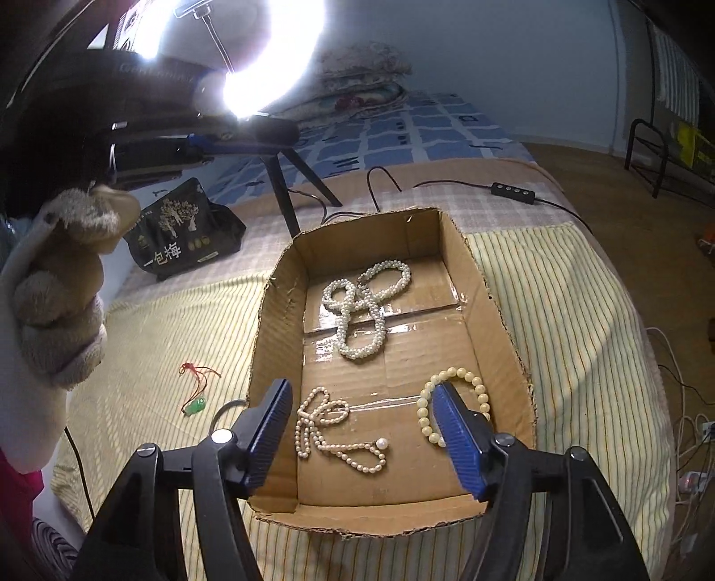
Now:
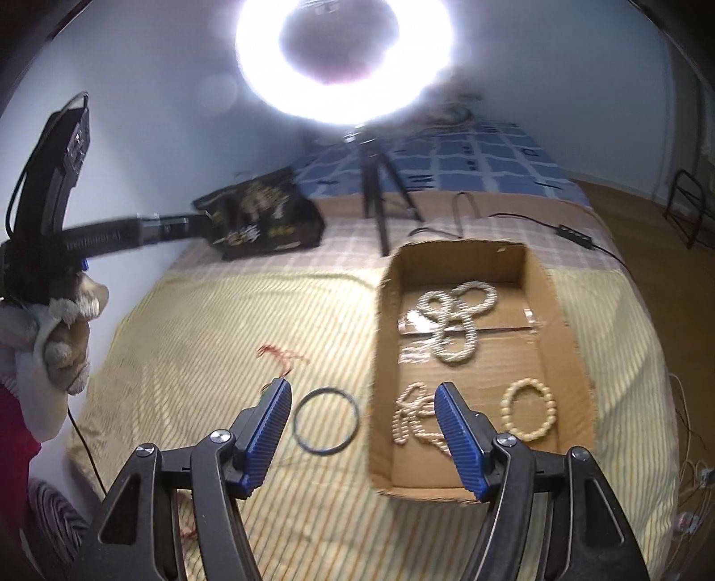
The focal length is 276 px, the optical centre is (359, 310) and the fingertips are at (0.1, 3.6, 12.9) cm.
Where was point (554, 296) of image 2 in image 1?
[474, 262]
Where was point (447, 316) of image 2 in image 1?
[349, 306]
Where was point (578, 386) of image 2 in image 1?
[509, 376]
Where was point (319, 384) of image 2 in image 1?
[229, 397]
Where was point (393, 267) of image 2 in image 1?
[285, 262]
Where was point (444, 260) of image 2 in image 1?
[348, 243]
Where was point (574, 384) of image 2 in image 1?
[506, 373]
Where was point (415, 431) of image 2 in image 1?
[317, 444]
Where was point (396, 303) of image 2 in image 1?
[296, 300]
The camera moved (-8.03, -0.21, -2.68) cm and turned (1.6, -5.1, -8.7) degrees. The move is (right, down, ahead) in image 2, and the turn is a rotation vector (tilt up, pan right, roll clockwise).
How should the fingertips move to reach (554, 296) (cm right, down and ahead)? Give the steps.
Match in image 1: (474, 262)
Lens distortion: too large to triangulate
Depth ~ 22.2 cm
Right of the camera ~ 19.2 cm
Down from the camera ~ -1.5 cm
From the fingertips = (right, down, depth) - fingertips = (19.2, -1.5, 22.2) - (0.1, 3.6, 12.9) = (19.1, -5.1, 9.3) cm
Would closing now pinch that exact spot? no
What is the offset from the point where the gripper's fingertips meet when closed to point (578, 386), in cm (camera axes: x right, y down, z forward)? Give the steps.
Match in image 1: (509, 376)
Lens distortion: too large to triangulate
Depth ~ 16.9 cm
Right of the camera ~ 18.1 cm
Down from the camera ~ 6.3 cm
From the fingertips = (right, down, depth) - fingertips = (18.1, 6.3, 16.9) - (0.1, 3.6, 12.9) = (18.0, 2.7, 4.0) cm
Would closing now pinch that exact spot? no
